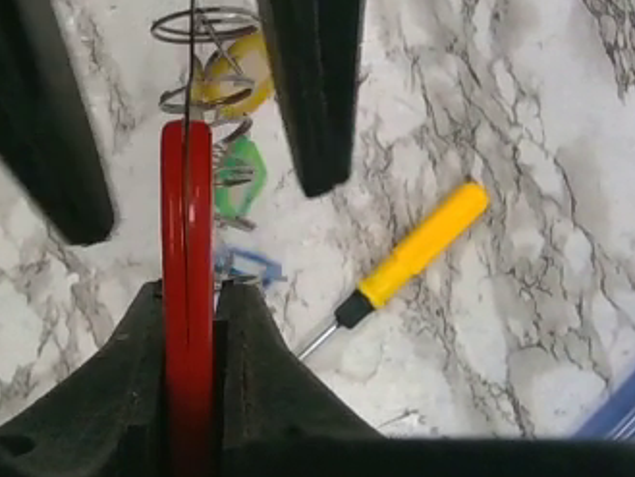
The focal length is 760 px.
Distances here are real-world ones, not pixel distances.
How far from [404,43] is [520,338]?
0.554 ft

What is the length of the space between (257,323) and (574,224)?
32.9 cm

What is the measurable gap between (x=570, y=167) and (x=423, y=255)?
0.092 metres

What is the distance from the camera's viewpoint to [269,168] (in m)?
0.408

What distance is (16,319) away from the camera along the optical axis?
414mm

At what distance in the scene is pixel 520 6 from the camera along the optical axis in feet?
1.322

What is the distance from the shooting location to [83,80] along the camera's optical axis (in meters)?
0.403

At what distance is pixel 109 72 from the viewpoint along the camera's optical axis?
0.403m

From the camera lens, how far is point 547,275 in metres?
0.415

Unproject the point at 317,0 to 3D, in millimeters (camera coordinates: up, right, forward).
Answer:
(27, 0, 86)

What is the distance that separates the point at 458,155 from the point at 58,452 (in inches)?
14.18

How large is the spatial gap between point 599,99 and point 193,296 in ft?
1.181

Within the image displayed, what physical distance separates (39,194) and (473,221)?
335mm

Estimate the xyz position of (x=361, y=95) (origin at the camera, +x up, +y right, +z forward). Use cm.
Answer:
(7.7, 2.3, 40.6)

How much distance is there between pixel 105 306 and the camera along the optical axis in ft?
1.358

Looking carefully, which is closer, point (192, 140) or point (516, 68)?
point (192, 140)

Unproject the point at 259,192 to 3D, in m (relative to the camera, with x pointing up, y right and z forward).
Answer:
(0.025, -0.032, 0.409)

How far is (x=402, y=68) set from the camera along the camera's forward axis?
40.5cm

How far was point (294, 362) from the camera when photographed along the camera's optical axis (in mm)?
100

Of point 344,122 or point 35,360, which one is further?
point 35,360

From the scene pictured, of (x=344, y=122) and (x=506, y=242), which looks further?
(x=506, y=242)
